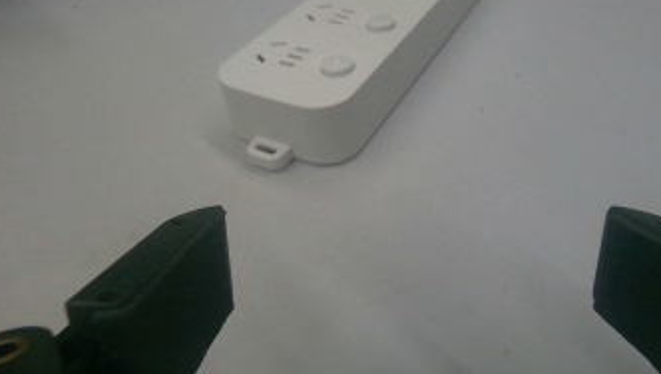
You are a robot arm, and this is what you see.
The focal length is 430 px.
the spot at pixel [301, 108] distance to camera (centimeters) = 17.2
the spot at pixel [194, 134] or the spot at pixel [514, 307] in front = spot at pixel [514, 307]
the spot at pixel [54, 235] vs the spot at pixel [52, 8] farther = spot at pixel [52, 8]
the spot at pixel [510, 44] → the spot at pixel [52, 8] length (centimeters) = 33.1
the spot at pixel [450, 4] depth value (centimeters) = 24.1
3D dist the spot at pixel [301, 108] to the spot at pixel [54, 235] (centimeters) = 11.1
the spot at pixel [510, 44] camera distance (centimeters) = 24.6
